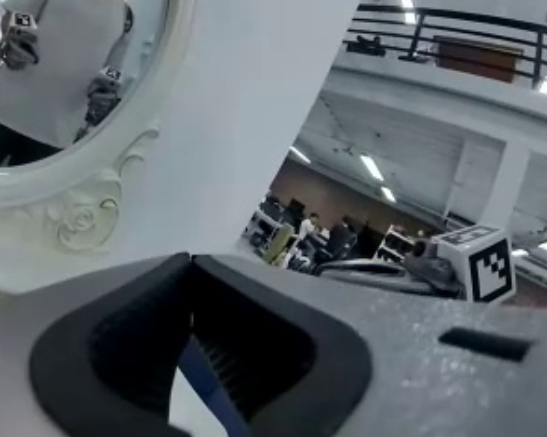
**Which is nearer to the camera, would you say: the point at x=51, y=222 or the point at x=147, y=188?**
the point at x=51, y=222

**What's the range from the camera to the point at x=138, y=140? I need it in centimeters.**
45.4 cm

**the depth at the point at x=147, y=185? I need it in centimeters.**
55.1 cm

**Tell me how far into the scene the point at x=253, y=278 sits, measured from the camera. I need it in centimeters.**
10.1 cm

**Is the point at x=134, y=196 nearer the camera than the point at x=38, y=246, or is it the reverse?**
the point at x=38, y=246

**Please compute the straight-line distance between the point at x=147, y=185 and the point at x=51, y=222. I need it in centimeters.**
21.1 cm

